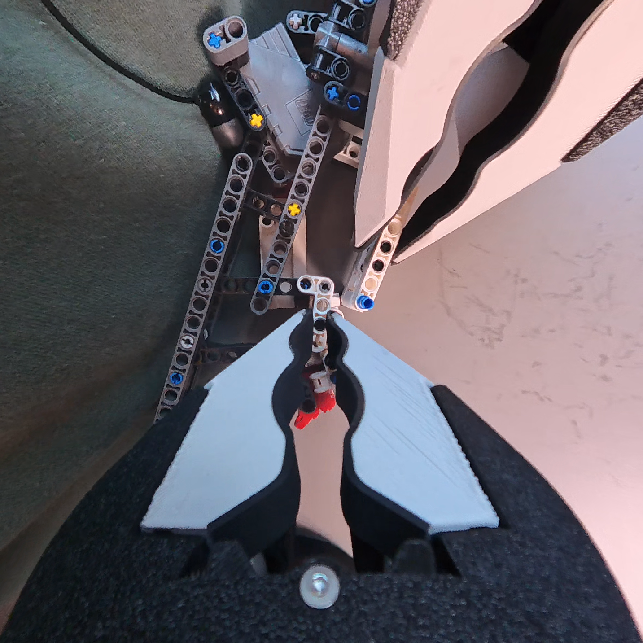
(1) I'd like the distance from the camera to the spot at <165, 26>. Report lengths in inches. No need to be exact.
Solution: Its depth is about 5 in.
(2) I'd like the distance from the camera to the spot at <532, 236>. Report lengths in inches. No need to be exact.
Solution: Its depth is about 7 in.
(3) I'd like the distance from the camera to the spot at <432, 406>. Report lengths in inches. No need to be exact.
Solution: Its depth is about 3 in.
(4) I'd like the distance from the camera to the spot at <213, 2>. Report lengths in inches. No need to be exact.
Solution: Its depth is about 5 in.
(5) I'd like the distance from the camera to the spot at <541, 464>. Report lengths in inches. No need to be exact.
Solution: Its depth is about 7 in.
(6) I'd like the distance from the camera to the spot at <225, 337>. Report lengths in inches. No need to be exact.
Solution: Its depth is about 7 in.
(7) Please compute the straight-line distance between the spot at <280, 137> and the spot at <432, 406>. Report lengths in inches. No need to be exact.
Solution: Looks like 5 in.
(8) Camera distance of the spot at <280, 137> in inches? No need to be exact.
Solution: It's 6 in away.
